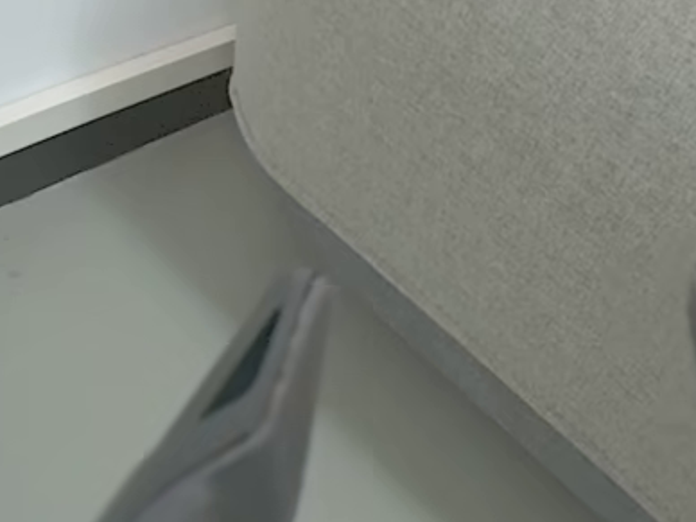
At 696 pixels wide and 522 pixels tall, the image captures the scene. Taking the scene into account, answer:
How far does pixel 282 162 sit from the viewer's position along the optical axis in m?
0.485

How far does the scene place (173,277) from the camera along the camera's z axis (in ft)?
1.917

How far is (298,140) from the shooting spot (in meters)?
0.463

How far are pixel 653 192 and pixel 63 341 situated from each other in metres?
0.363

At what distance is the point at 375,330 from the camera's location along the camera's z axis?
0.579 meters

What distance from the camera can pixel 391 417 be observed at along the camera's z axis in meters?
0.539

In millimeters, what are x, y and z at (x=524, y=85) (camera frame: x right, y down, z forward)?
(70, -70, 343)

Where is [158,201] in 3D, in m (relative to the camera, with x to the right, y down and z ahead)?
(-0.127, -0.040, 0.623)

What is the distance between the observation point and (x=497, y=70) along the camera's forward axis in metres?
0.349

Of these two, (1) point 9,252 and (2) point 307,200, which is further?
(1) point 9,252

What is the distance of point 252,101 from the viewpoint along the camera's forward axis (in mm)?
486

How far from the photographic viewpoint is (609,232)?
1.112 feet

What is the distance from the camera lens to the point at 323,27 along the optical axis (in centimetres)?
41.1

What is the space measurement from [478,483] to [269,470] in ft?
1.479

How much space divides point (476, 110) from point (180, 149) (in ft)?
1.116

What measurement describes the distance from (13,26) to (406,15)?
0.261 metres

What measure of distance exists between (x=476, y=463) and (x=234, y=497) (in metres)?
0.461

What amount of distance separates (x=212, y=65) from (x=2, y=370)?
249 mm

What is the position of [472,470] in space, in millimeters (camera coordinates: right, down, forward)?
(74, 125, 521)
